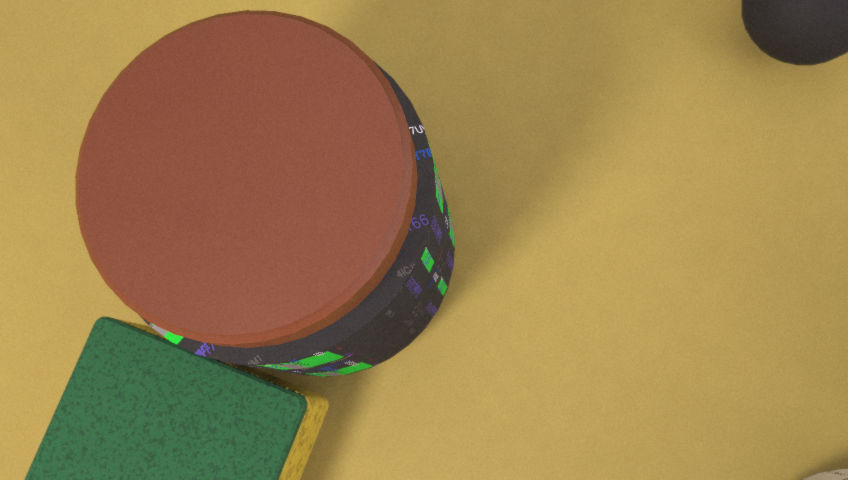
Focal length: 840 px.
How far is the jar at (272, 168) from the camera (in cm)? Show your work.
Actual size ≈ 8.7 cm
Endpoints: (240, 364), (298, 16)
Apparent size = sqrt((298 - 240)^2 + (364 - 16)^2) = 353 px
Distance = focal length * actual size / apparent size = 840 * 8.7 / 353 = 20.7 cm
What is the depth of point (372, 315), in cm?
20.9
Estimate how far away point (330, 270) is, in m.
0.192
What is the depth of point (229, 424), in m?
0.256
